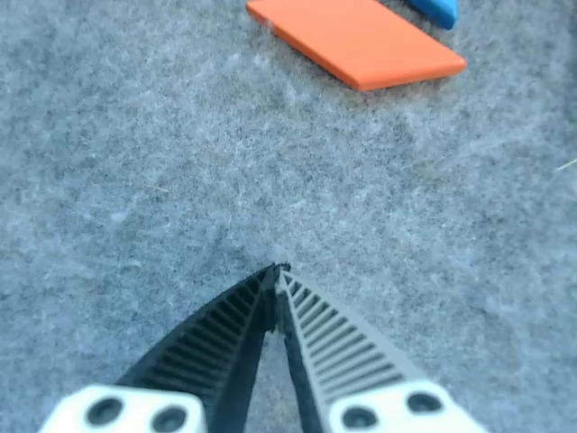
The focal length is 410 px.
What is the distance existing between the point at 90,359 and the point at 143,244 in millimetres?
44

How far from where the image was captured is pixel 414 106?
138 millimetres

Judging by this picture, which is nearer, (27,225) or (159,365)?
(159,365)

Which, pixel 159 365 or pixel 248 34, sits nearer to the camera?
pixel 159 365

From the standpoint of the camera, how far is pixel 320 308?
0.342ft

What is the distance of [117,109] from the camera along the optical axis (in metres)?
0.148

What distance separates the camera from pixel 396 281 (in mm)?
133

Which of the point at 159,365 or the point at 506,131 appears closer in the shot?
the point at 159,365

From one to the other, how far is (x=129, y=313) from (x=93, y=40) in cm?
10.1

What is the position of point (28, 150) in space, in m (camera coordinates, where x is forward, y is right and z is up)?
(0.151, -0.096, 0.025)

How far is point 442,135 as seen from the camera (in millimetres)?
136

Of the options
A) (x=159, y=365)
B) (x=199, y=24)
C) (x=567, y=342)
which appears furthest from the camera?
(x=199, y=24)

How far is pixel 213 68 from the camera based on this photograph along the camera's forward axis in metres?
0.146

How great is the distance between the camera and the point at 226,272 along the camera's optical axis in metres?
0.140

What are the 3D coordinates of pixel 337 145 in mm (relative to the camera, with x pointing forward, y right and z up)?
(140, 17, 25)

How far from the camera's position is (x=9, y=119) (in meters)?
0.153

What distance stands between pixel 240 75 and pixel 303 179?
4.4cm

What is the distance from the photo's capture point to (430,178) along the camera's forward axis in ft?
0.444

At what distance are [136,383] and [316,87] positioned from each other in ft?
0.351

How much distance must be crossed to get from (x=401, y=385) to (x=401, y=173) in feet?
0.256

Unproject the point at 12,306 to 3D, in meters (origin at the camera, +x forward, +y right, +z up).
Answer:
(0.147, -0.099, -0.032)

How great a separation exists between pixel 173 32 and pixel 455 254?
125mm

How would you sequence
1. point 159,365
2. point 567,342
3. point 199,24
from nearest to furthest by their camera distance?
point 159,365 < point 567,342 < point 199,24
